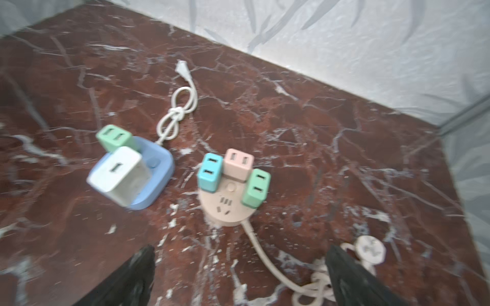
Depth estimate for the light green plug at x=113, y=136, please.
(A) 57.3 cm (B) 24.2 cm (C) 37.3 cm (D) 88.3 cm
B

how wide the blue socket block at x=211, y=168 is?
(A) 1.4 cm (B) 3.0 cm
B

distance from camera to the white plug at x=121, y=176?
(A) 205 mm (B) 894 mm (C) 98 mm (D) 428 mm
A

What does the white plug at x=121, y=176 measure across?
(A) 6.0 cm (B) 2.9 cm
A

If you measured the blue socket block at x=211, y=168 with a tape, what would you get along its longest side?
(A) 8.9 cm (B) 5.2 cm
B

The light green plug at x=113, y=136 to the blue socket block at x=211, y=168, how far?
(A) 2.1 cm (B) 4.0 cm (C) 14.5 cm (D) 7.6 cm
C

